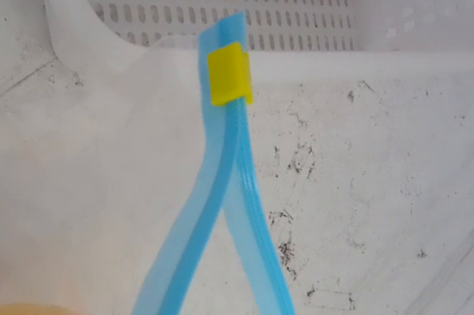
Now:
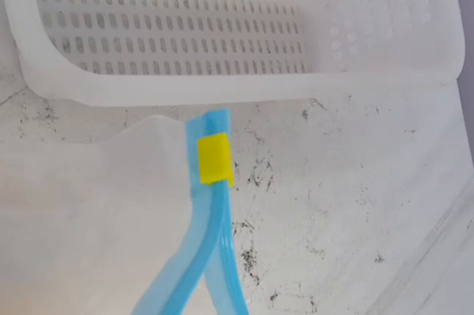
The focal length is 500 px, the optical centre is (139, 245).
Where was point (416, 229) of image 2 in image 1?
[461, 223]
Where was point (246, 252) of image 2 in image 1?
[283, 244]
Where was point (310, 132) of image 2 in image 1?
[355, 115]
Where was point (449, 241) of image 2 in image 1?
out of view
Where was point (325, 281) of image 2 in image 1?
[365, 276]
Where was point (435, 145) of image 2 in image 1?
out of view
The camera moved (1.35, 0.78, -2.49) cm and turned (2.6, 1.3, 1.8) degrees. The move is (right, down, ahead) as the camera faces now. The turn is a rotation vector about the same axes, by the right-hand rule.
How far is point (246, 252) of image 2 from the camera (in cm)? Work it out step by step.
In image 1: (283, 244)
Lens distortion: small
Without the rotation = (283, 244) rotated by (-2.6, -1.3, -1.8) degrees = (271, 262)
Disparity in x = 271 - 246 = 25 px
Pixels from centre = 271 - 139 = 132 px
Depth = (focal length * move right - pixels from centre * move ahead) / disparity = (500 * 1.35 - 132 * (-2.49)) / 25 = (675 - (-328.68)) / 25 = 1003.68 / 25 = 40.1 cm
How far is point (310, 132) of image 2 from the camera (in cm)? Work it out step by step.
In image 1: (355, 115)
Lens distortion: small, but non-square pixels can throw off triangulation
Depth ≈ 43.9 cm
